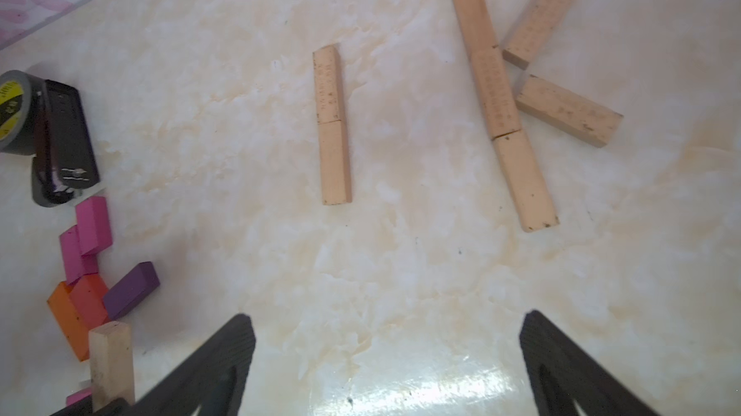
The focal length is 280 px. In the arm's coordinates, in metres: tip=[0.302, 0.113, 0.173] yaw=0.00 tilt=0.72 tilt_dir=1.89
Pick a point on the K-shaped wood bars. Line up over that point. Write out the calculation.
K-shaped wood bars: at (491, 92)
Going straight down, the gripper lands at: (431, 271)
Gap right in the picture ≈ 0.058 m
Gap up in the picture ≈ 0.142 m
Picture right, in the arm's axes = (cos(yaw), sin(yaw)) = (cos(0.00), sin(0.00)) = (1.000, 0.000)
Picture up, in the arm's axes = (-sin(yaw), cos(yaw)) = (0.000, 1.000)
Move = gap right · picture right + gap up · picture up = 0.058 · (1.000, 0.000) + 0.142 · (0.000, 1.000) = (0.058, 0.142) m
New position = tip + move = (0.302, 0.113) + (0.058, 0.142) = (0.360, 0.255) m
Distance to move = √(0.058² + 0.142²) = 0.153 m
Lined up before the move (within 0.02 m)? 0.153 ≥ 0.02, so no
